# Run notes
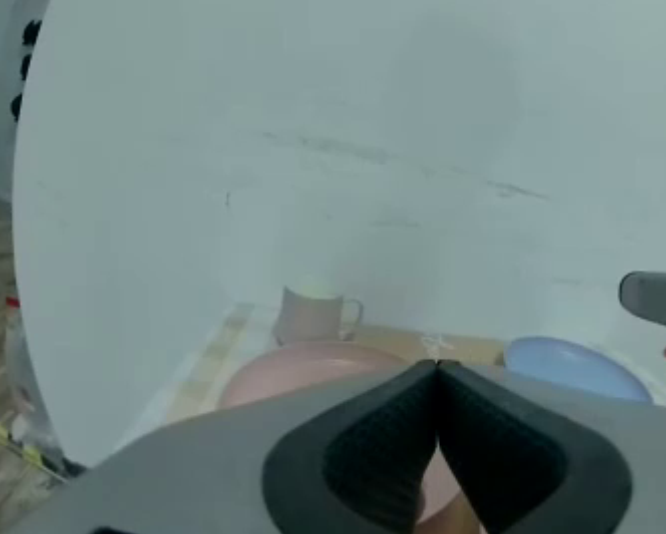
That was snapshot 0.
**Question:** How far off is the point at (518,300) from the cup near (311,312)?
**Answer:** Approx. 15.0 in

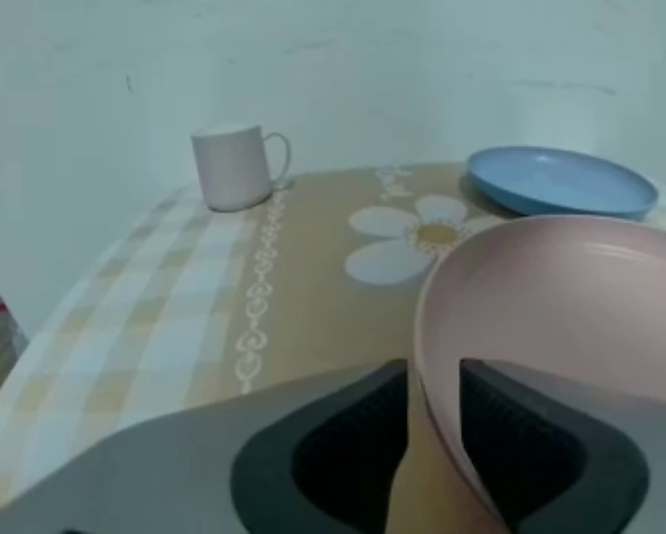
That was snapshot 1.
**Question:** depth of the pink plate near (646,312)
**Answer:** Approx. 4.9 in

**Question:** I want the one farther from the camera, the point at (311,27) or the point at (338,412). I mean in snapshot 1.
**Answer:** The point at (311,27)

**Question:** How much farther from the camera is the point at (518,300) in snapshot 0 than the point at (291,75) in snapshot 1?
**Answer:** 4.5 in

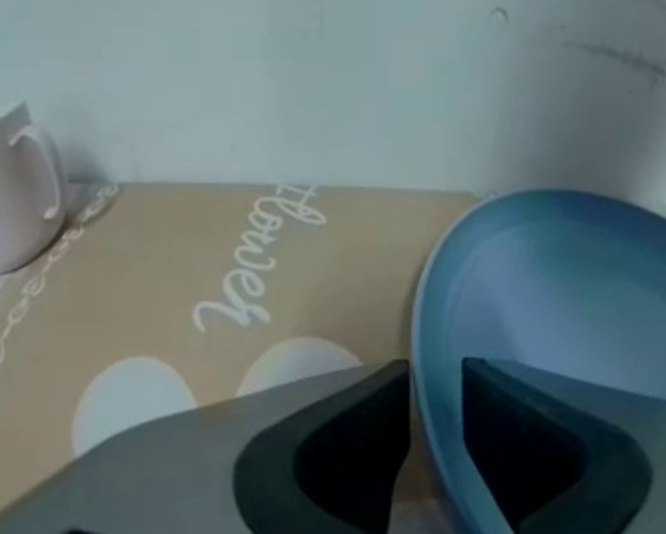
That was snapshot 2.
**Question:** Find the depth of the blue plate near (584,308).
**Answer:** Approx. 5.0 in

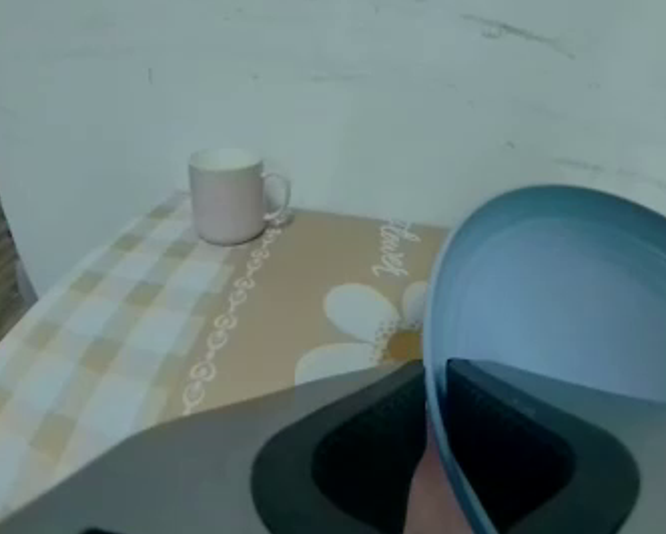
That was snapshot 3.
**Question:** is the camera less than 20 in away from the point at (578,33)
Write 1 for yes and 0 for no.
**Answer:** 1

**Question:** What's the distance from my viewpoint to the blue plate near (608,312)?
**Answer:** Approx. 5.0 in

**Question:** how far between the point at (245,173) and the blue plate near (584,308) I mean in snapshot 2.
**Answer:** Approx. 9.9 in

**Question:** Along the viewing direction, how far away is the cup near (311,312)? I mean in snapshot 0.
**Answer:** Approx. 16.0 in

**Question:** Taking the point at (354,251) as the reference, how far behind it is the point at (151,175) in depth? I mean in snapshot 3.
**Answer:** Approx. 3.7 in

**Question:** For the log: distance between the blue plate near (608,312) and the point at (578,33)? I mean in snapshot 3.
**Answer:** Approx. 14.6 in

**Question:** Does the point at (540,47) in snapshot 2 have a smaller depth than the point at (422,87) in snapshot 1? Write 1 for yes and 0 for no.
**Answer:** 1

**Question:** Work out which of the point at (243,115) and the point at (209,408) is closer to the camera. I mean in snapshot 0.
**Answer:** The point at (209,408)

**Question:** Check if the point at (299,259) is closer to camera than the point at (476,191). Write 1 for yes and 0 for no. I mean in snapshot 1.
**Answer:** 1

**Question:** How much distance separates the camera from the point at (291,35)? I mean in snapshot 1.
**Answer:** Approx. 13.9 in

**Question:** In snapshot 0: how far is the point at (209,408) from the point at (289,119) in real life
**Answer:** Approx. 15.7 in

